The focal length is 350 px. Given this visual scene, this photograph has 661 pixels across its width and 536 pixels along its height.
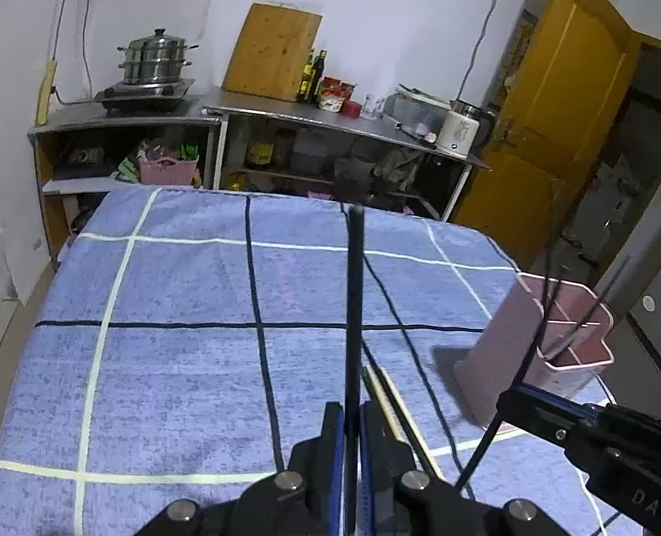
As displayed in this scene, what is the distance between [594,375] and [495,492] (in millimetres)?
177

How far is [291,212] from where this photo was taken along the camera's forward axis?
0.552 metres

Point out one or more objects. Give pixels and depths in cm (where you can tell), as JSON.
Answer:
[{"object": "black chopstick", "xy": [354, 301]}, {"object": "worktop", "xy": [173, 330], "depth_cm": 31.0}, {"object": "pink holder", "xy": [528, 363]}]

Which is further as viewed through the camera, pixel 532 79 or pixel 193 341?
pixel 532 79

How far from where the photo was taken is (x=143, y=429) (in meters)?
0.223

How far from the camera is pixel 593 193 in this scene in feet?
9.326

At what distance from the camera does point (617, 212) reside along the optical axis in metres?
2.968

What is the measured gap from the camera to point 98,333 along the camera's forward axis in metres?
0.279

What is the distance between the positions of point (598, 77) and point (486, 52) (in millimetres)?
623

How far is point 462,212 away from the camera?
1.618 m

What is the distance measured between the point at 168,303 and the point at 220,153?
0.941 metres

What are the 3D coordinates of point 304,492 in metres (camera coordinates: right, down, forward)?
(-0.007, 0.052, 0.069)

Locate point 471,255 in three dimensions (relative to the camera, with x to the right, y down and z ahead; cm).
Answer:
(26.3, -3.0, 61.5)

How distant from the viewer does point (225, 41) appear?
4.061ft

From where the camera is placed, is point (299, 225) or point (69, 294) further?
point (299, 225)

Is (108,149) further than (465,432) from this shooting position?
Yes

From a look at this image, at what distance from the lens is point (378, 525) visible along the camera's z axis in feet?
0.192

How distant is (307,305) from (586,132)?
6.395 feet
